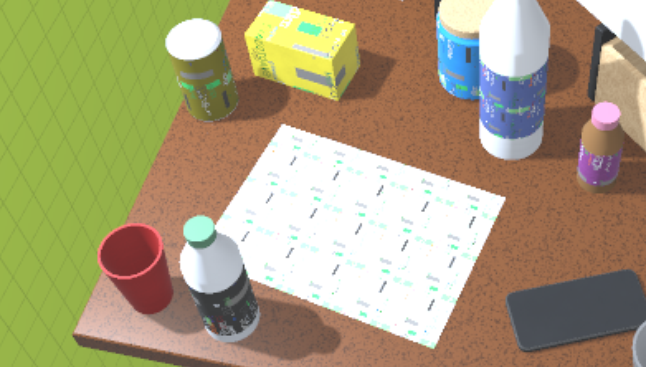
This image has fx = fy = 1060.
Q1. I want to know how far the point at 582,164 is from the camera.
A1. 47.0 inches

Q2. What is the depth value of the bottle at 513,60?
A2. 44.0 inches

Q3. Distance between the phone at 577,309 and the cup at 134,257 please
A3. 19.0 inches

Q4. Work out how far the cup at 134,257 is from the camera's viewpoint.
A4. 46.8 inches

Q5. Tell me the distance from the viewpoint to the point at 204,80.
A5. 50.5 inches

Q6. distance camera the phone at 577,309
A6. 44.2 inches

